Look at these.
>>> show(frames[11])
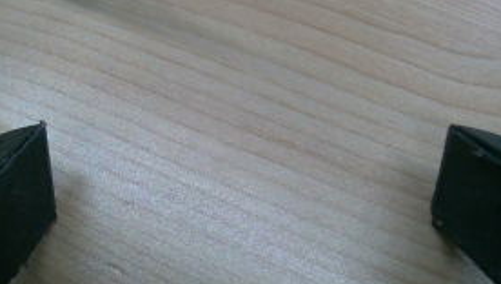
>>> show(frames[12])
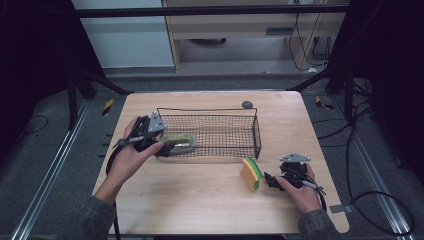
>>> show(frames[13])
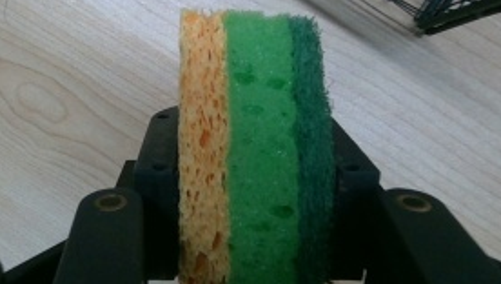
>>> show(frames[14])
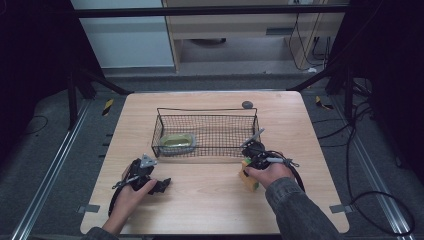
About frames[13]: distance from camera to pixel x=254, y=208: 7.1 cm
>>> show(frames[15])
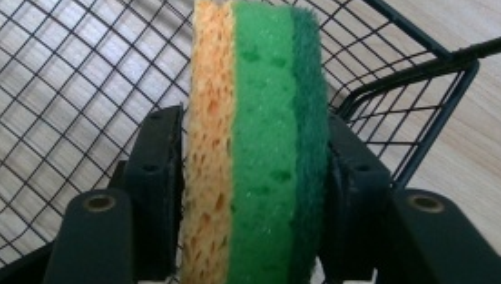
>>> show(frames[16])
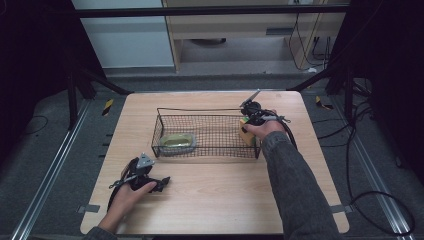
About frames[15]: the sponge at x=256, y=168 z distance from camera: 7.2 cm
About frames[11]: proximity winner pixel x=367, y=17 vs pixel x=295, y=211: pixel x=295, y=211
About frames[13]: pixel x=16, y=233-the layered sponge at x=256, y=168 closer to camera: the layered sponge at x=256, y=168
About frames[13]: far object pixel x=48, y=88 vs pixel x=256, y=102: pixel x=48, y=88
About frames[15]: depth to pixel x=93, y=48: 17.1 cm
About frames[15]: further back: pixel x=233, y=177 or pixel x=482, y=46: pixel x=482, y=46
